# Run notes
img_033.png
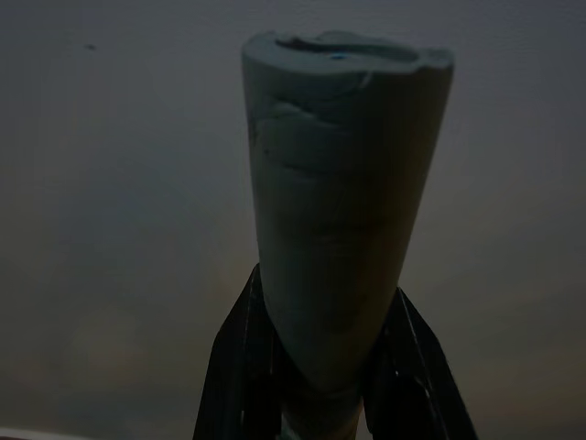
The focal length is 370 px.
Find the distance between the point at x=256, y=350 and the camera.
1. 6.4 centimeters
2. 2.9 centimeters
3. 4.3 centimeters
1. 6.4 centimeters
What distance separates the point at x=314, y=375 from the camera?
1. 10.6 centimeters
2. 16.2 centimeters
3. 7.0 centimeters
3. 7.0 centimeters
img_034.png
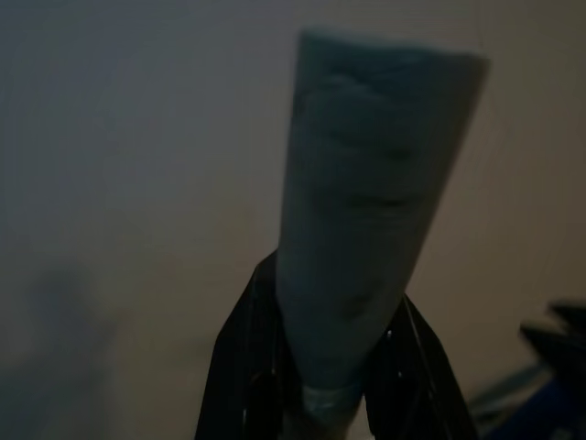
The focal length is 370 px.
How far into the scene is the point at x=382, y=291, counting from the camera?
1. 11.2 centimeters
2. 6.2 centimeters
2. 6.2 centimeters
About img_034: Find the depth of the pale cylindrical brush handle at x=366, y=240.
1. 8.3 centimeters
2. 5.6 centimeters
2. 5.6 centimeters
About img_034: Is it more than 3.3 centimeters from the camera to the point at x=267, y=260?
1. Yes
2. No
1. Yes
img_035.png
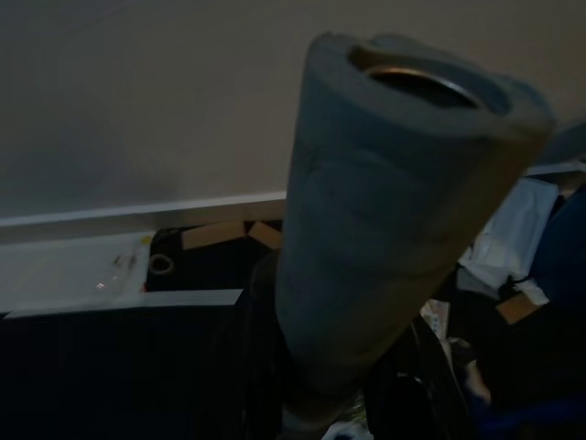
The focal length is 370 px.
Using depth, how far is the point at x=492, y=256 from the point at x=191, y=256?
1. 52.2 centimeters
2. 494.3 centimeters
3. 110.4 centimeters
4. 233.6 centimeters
1. 52.2 centimeters
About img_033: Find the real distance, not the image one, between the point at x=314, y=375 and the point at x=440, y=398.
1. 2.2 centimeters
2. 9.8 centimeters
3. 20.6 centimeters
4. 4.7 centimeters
1. 2.2 centimeters
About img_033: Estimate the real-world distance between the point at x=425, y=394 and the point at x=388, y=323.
1.3 centimeters.
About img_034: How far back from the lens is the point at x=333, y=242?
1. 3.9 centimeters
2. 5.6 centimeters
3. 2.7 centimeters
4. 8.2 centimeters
2. 5.6 centimeters
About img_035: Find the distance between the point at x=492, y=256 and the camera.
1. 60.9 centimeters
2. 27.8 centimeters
1. 60.9 centimeters
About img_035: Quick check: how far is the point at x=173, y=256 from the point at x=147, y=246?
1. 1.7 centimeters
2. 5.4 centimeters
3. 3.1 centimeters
2. 5.4 centimeters
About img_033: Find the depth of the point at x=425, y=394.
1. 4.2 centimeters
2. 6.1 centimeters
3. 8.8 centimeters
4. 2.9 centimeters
2. 6.1 centimeters
